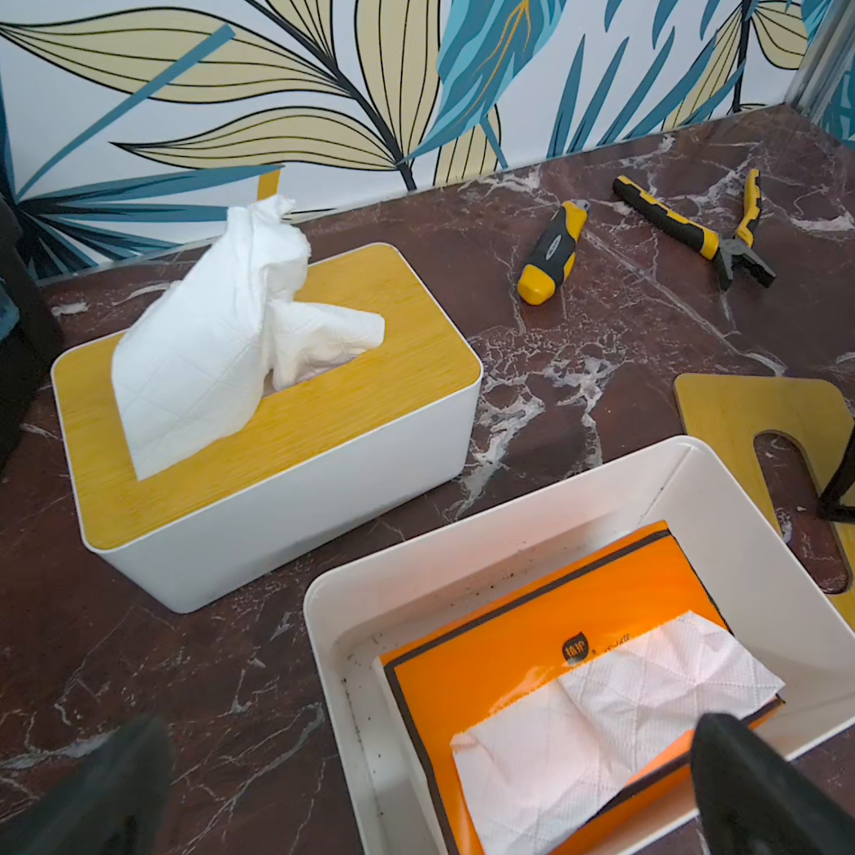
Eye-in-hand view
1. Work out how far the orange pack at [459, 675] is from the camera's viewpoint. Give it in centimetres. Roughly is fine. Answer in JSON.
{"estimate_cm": 23}
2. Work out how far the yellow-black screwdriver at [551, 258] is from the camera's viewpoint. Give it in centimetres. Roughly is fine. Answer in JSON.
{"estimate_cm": 47}
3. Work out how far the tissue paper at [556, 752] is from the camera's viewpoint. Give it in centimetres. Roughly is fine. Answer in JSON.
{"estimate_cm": 21}
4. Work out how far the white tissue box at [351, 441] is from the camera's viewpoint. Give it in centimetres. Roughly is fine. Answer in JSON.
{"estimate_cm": 28}
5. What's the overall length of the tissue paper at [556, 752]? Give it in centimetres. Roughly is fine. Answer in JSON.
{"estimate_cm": 13}
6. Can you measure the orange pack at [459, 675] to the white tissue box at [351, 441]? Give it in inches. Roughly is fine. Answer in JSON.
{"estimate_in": 5}
